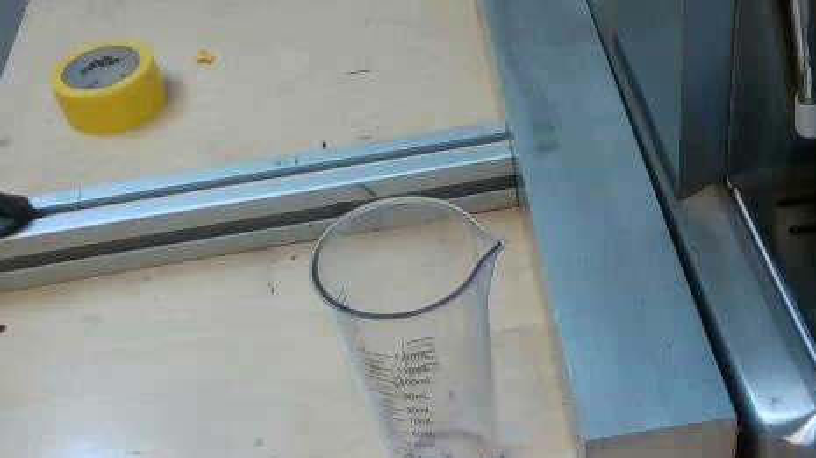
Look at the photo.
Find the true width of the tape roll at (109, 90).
5.4 cm
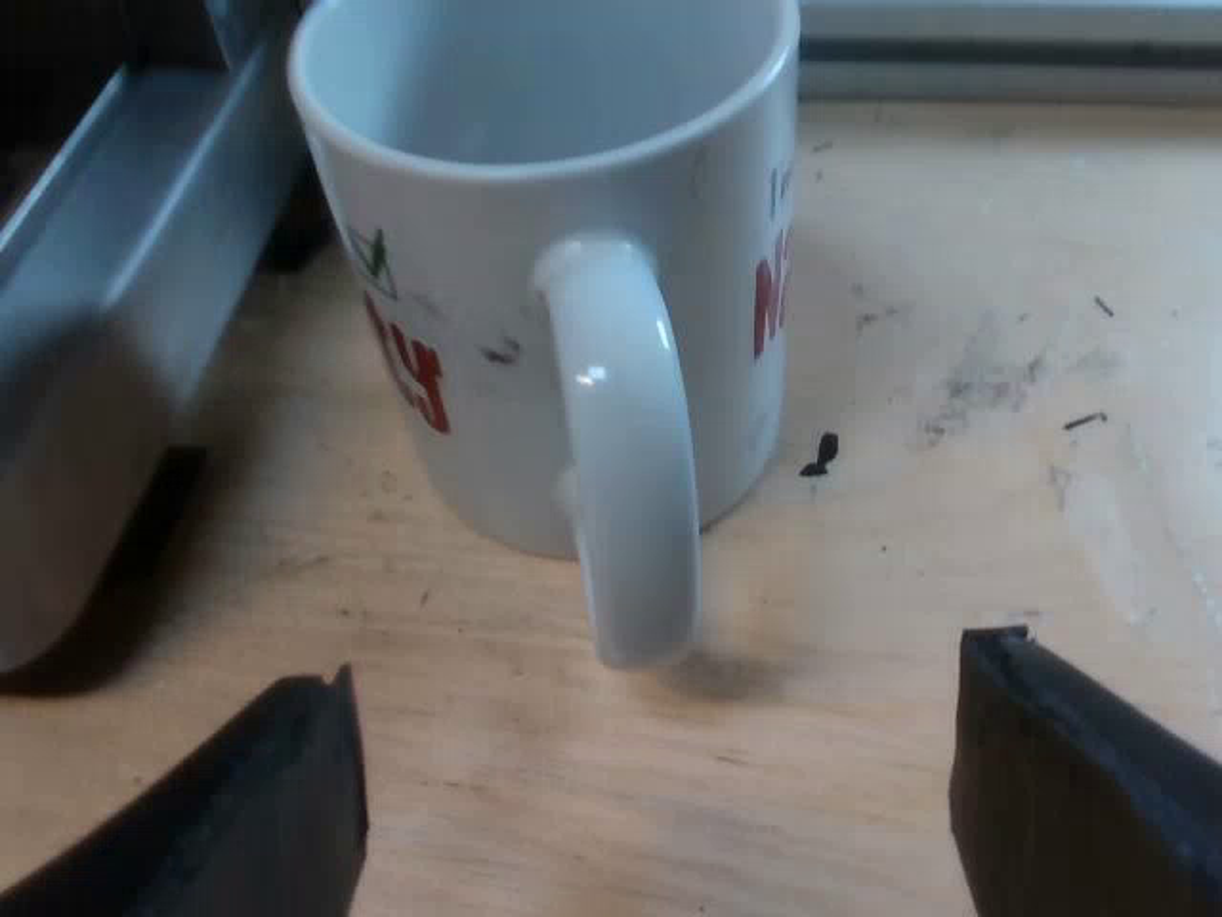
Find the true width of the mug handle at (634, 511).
1.6 cm
